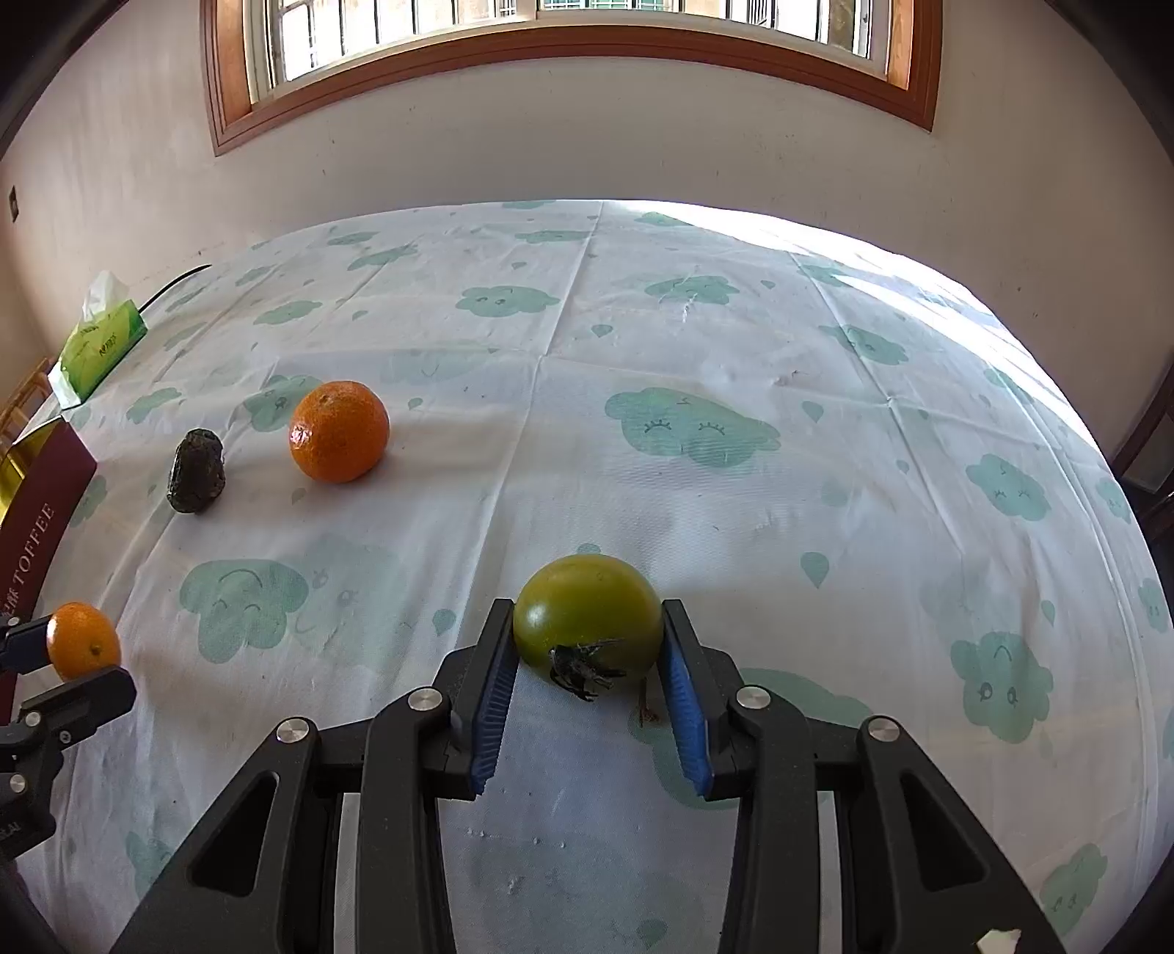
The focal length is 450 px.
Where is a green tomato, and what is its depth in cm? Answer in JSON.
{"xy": [588, 627], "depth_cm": 9.5}
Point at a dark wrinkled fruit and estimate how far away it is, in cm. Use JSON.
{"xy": [197, 472], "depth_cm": 13.8}
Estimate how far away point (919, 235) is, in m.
0.593
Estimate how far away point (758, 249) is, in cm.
33.0
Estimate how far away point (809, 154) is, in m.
0.548
